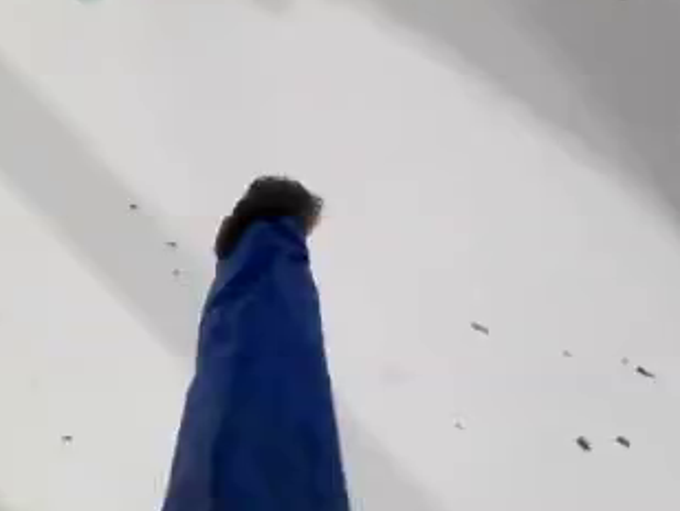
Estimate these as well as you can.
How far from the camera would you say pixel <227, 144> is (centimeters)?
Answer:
24.8
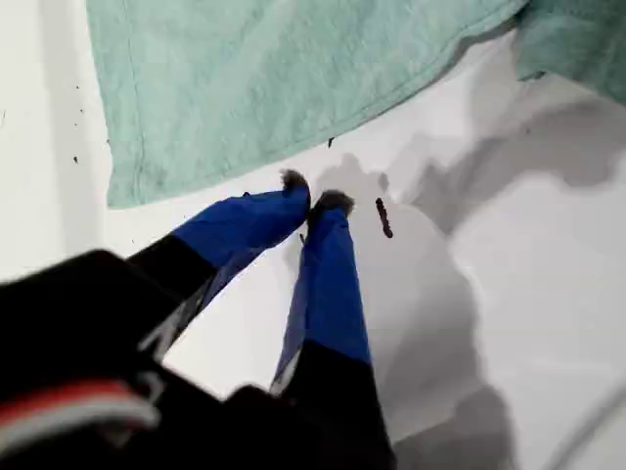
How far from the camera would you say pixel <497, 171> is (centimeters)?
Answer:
17.8
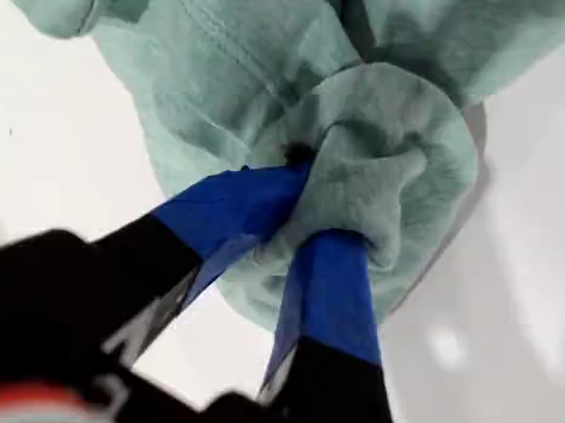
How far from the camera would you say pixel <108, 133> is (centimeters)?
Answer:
29.3
